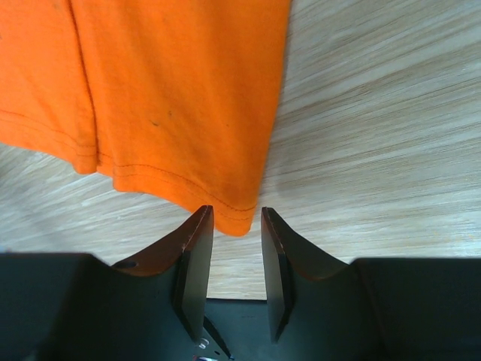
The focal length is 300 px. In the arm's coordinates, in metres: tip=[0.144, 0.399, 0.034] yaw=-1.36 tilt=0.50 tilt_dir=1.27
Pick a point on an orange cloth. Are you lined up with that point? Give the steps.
Orange cloth: at (152, 94)
Spot straight below the gripper: (247, 199)
Gap right in the picture ~ -0.054 m
Gap up in the picture ~ 0.049 m
Picture right, in the arm's axes = (cos(yaw), sin(yaw)) = (cos(-1.36), sin(-1.36)) = (0.209, -0.978)
Picture up, in the arm's axes = (-sin(yaw), cos(yaw)) = (0.978, 0.209)
Move = gap right * picture right + gap up * picture up = -0.054 * (0.209, -0.978) + 0.049 * (0.978, 0.209) = (0.037, 0.063) m
New position = tip + move = (0.144, 0.399) + (0.037, 0.063) = (0.181, 0.462) m
Distance to move = sqrt(0.037**2 + 0.063**2) = 0.073 m
Lined up (within 0.02 m)? 0.073 >= 0.02, so no
